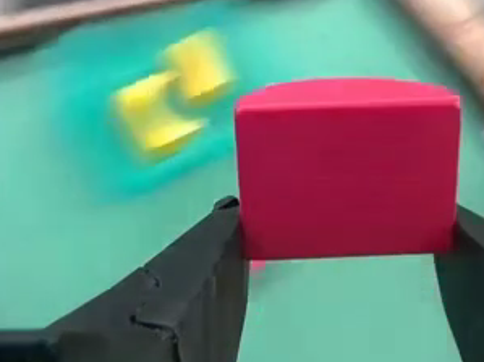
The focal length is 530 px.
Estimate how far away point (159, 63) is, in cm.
50.0
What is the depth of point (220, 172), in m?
0.48
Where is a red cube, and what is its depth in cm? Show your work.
Location: (345, 168)
Opposite edges: (238, 172), (457, 162)
Apparent size = sqrt((457 - 238)^2 + (172 - 162)^2) = 219 px
Physical size ≈ 3.8 cm
Depth = focal length * physical size / apparent size = 530 * 3.8 / 219 = 9.2 cm
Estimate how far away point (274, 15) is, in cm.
62.8
